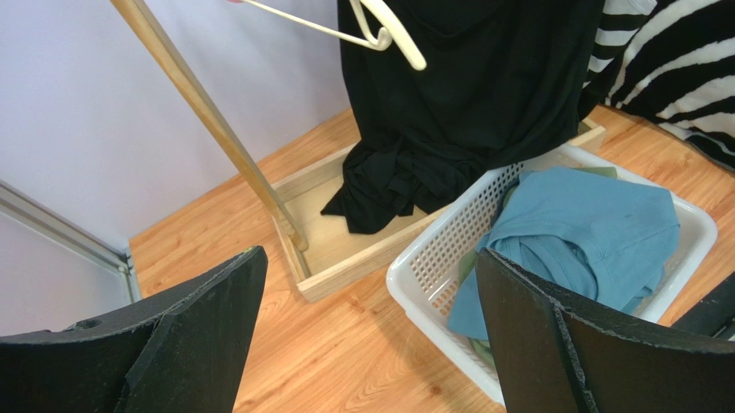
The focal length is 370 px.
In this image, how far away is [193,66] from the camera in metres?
0.631

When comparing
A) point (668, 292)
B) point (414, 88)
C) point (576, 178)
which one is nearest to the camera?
point (668, 292)

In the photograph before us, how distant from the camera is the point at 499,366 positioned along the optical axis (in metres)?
0.122

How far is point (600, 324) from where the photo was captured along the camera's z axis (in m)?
0.075

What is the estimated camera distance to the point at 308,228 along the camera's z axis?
0.689 metres

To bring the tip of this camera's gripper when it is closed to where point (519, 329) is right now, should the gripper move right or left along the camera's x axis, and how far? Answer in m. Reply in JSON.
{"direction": "right", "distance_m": 0.042}

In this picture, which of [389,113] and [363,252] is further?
[389,113]

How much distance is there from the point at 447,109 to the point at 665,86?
37.6 cm

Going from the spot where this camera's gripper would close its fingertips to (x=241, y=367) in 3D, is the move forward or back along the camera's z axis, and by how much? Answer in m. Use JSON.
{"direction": "back", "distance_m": 0.028}

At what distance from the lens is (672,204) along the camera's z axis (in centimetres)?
42.7

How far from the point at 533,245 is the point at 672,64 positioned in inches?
16.05

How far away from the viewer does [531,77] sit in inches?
17.35

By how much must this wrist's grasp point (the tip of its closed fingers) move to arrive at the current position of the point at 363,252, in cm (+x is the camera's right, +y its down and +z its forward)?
(-1.3, 4.6, 43.4)

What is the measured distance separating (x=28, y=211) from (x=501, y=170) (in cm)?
77.0

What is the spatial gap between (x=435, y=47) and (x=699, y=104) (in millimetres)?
437

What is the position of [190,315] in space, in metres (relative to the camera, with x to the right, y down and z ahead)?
(-0.043, 0.025, 0.087)

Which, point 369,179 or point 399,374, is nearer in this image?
point 399,374

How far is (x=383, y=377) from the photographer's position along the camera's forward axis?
524 mm

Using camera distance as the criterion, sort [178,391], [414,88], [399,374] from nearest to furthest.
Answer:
[178,391] < [399,374] < [414,88]

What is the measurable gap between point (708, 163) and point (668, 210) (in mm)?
291

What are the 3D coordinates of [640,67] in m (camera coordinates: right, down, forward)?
(0.454, -0.243, 0.625)

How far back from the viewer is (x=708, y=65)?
0.550 meters

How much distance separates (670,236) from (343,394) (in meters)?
0.450

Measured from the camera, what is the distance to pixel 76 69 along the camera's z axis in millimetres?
546

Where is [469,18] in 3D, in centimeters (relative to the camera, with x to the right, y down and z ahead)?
(12.1, -24.0, 46.3)

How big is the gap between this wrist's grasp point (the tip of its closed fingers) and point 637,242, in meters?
0.396
